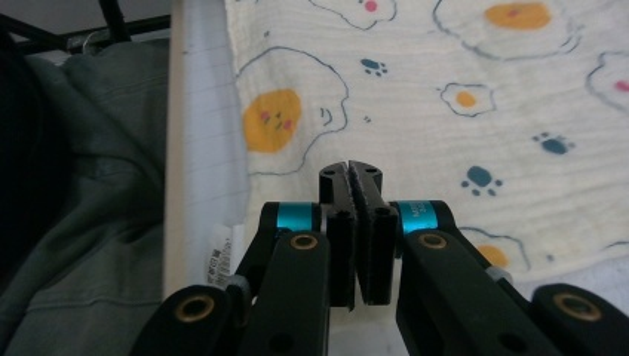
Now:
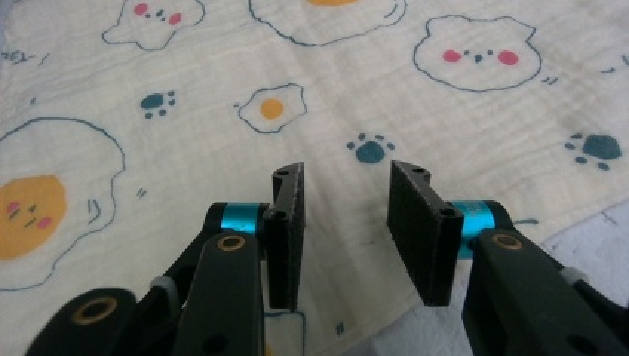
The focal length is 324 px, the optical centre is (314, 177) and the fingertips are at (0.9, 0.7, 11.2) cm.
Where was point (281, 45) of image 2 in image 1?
[467, 54]
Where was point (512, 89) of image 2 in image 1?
out of view
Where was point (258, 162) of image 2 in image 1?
[459, 132]
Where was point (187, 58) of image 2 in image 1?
[392, 46]
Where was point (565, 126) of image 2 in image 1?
out of view
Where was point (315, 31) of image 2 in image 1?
[498, 48]
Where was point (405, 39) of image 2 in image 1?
[580, 66]
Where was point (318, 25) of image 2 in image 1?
[500, 43]
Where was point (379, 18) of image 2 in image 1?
[556, 45]
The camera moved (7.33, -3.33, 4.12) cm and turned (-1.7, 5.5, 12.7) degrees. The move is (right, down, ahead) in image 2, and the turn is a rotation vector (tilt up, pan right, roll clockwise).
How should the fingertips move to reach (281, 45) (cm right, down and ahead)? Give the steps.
Match in image 1: (467, 54)
Lens distortion: small
Without the rotation = (467, 54) rotated by (1.7, -5.5, -12.7) degrees = (402, 21)
Shift in x = 402 - 281 = 121 px
Pixels from centre = 402 - 314 = 88 px
Depth = (focal length * move right - pixels from centre * move ahead) / shift = (324 * 7.33 - 88 * 4.12) / 121 = (2374.92 - 362.56) / 121 = 2012.36 / 121 = 16.6 cm
Right of the camera = (x - centre x) * depth / focal length = (281 - 314) * 16.6 / 324 = -1.7 cm
Down from the camera = (y - centre y) * depth / focal length = (45 - 177) * 16.6 / 324 = -6.8 cm
Offset = (right, down, depth) - fingertips = (-1.7, -6.8, 16.6) - (0.9, 0.7, 11.2) = (-2.6, -7.5, 5.4) cm
Between the fingers? no
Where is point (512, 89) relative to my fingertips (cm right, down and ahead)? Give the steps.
Match in image 1: out of view, so can't triangulate
Depth by eye: about 13.3 cm
Right of the camera = (x - centre x) * depth / focal length = (512 - 314) * 13.3 / 324 = 8.1 cm
Down from the camera = (y - centre y) * depth / focal length = (89 - 177) * 13.3 / 324 = -3.6 cm
Offset = (right, down, depth) - fingertips = (8.1, -3.6, 13.3) - (0.9, 0.7, 11.2) = (7.2, -4.3, 2.1) cm
Between the fingers? no
